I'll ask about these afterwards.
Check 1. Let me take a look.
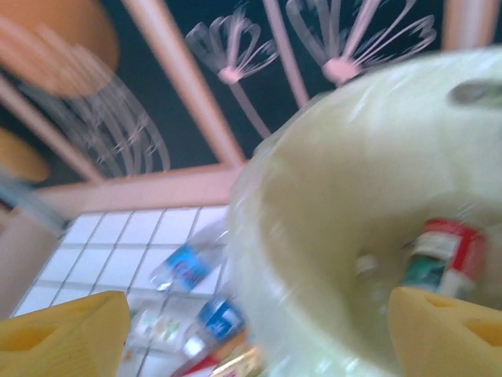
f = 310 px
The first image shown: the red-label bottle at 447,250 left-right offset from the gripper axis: 201 mm right
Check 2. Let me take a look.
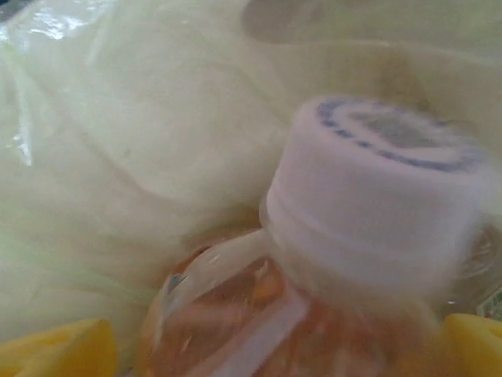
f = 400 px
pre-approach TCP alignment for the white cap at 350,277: 16 mm right, 15 mm up
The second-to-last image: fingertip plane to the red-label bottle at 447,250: 191 mm
